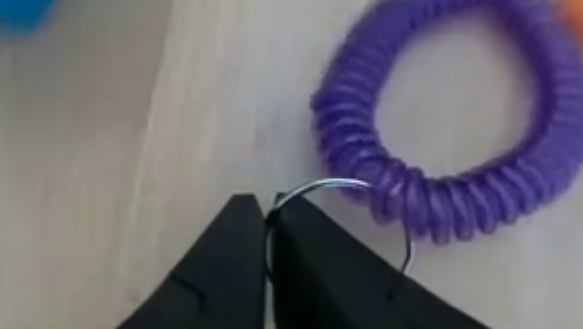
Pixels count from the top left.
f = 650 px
I'm checking: the spot at pixel 381,147 further than 30 centimetres from the camera? Yes or no?
no
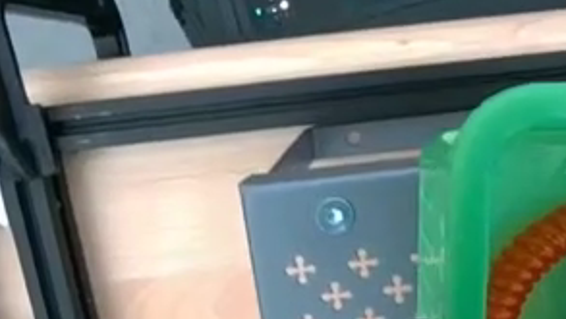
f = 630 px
I'm checking: the spot at pixel 458,64 further than 42 centimetres from the camera? Yes or no?
no
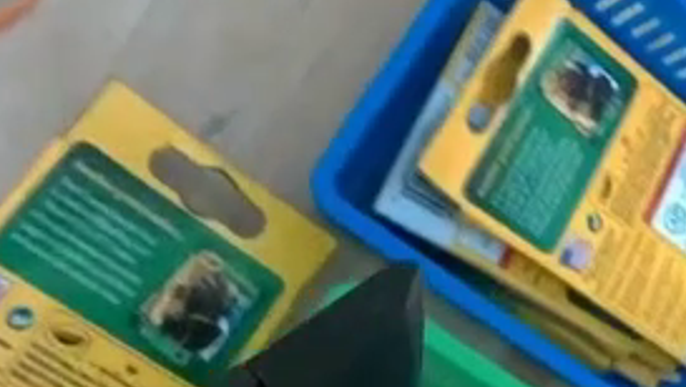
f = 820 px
I'm checking: the spot at pixel 270,187 further than 10 centimetres from the camera? Yes or no?
yes
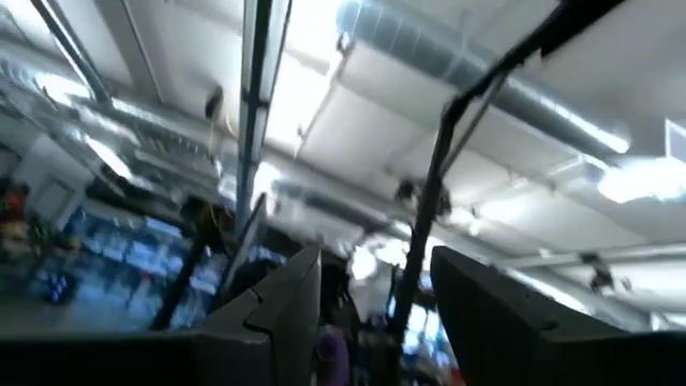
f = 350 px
I'm checking: the spot at pixel 51,213 further than 700 centimetres from the camera? Yes or no?
no
